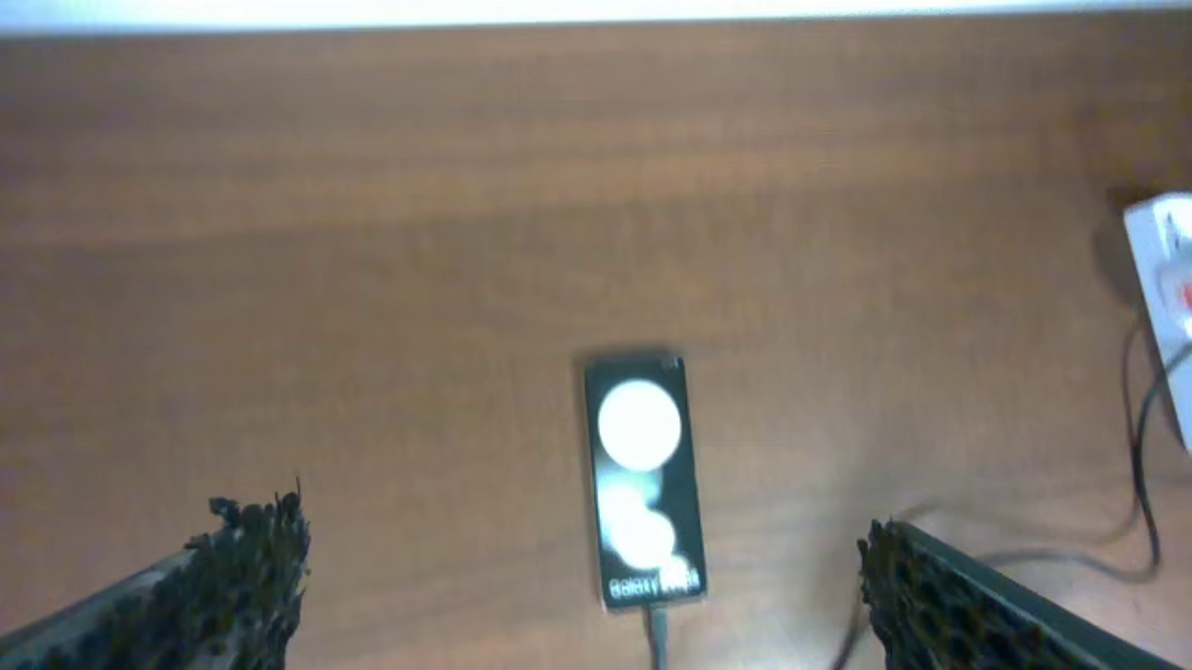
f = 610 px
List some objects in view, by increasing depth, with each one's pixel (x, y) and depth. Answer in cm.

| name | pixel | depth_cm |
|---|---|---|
| black cable | [656, 616] | 39.4 |
| black rectangular device | [650, 546] | 39.6 |

